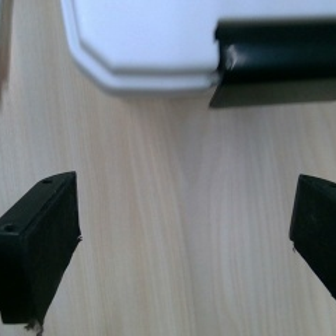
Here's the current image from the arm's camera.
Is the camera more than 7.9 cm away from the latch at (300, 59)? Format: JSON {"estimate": true}
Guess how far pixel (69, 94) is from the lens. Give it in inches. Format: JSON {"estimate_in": 9.6}
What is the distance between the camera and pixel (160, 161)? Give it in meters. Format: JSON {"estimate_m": 0.262}
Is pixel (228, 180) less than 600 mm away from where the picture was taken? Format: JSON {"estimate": true}
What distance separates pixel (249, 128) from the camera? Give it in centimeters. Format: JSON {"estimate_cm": 27.2}
